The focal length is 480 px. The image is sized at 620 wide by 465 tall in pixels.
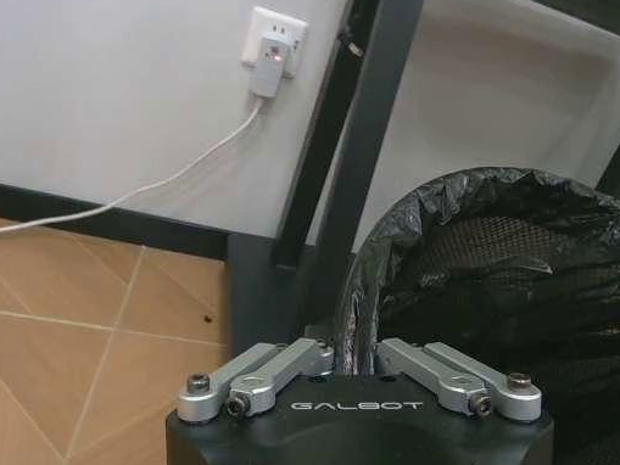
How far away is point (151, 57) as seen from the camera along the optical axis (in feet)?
2.364

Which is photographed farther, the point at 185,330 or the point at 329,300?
the point at 185,330

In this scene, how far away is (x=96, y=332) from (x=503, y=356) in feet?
1.780

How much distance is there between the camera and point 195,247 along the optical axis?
2.839ft

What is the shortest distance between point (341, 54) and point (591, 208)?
1.462ft

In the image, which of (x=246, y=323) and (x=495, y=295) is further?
(x=246, y=323)

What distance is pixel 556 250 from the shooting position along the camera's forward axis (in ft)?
0.826

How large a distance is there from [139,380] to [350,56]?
486 millimetres

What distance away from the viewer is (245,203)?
847 millimetres

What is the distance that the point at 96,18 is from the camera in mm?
689

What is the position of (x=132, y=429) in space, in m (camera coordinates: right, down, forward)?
(-0.193, 0.214, 0.524)

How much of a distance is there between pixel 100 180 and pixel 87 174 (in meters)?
0.023

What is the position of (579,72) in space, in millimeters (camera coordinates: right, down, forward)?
(464, -276, 807)

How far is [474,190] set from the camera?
232 mm

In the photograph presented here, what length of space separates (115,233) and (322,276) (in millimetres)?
457

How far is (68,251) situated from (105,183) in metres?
0.125

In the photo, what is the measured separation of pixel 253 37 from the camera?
0.717 meters

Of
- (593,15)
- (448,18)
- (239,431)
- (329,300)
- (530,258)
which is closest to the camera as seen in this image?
(239,431)

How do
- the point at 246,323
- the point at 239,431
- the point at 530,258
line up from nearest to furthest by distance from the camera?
1. the point at 239,431
2. the point at 530,258
3. the point at 246,323

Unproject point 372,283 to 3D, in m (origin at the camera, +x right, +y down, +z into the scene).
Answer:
(0.025, 0.020, 0.194)

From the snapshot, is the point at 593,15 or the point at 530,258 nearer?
the point at 530,258

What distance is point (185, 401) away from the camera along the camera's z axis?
12.6 centimetres

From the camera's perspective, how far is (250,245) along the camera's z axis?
30.81 inches
